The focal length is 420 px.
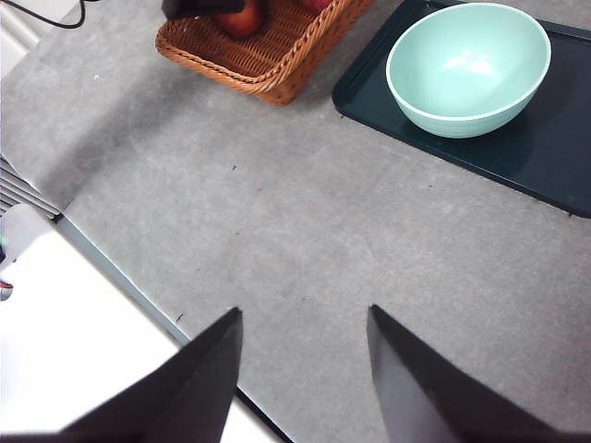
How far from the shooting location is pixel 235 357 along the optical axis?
112mm

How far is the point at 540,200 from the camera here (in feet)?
1.050

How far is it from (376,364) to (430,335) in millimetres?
215

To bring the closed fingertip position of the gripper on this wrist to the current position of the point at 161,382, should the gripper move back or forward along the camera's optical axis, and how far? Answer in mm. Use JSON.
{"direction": "back", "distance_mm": 42}

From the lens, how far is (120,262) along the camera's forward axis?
1.393ft

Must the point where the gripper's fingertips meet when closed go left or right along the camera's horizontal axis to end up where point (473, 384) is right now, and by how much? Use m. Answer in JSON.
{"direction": "right", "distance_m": 0.031}

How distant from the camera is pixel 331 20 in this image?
1.290 ft

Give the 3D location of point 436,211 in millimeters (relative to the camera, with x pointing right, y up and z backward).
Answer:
(110, 7, -343)

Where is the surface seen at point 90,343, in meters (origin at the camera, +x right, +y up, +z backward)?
(-0.200, -0.117, -0.395)

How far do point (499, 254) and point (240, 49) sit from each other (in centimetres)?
36.3

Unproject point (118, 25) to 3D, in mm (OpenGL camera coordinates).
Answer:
(-271, 288, -616)

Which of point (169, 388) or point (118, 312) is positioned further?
point (118, 312)

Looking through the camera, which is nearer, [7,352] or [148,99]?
[7,352]

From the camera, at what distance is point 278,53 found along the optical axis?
469 millimetres

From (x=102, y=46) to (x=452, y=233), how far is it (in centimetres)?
55.8

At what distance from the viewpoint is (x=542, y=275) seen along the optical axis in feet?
0.977

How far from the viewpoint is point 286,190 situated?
0.398 metres

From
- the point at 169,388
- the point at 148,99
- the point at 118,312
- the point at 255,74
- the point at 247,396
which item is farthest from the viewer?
the point at 148,99

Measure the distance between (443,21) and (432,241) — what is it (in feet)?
0.630

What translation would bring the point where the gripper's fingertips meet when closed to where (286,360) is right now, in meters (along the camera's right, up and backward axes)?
(-0.014, -0.081, -0.206)

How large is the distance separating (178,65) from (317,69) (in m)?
0.193

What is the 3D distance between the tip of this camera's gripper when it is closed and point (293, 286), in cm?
23.2

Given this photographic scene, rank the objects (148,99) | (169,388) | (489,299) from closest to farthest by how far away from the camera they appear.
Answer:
(169,388), (489,299), (148,99)

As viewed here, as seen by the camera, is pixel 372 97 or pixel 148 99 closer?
pixel 372 97

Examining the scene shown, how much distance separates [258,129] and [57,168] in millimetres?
271

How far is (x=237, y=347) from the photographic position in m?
0.113

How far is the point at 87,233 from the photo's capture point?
17.98 inches
